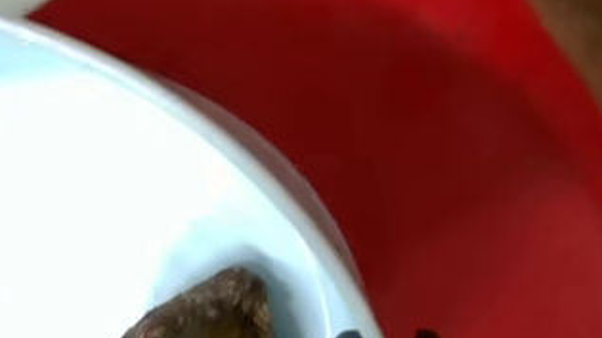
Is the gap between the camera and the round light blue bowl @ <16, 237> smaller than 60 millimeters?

no

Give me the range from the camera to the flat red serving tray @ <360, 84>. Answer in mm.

roughly 105 millimeters

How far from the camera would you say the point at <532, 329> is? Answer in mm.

roughly 121 millimeters

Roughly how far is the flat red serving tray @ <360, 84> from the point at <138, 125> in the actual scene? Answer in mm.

roughly 36 millimeters

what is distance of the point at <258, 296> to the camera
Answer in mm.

roughly 110 millimeters

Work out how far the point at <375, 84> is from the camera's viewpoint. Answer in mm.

roughly 105 millimeters

